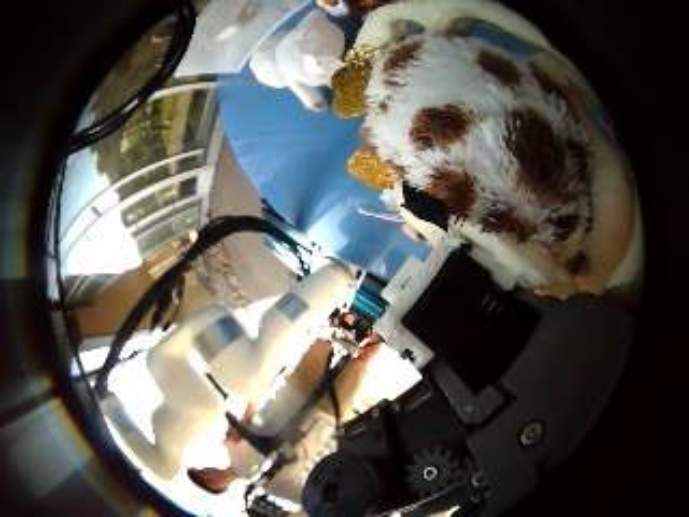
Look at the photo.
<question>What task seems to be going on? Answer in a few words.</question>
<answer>Handling a plush toy</answer>
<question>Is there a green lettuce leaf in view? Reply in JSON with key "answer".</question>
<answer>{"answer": "no"}</answer>
<question>distance the spot at (270, 130) and the spot at pixel (276, 179)
Reply in plain English.</question>
<answer>As the crow flies, the spot at (270, 130) to the spot at pixel (276, 179) is 9.9 centimeters.</answer>
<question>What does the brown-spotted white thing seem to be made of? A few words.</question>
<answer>Fluffy, fur-like fabric</answer>
<question>does the spot at pixel (237, 205) sit closer to the lens than the spot at (270, 130) does
Yes or no?</question>
<answer>no</answer>
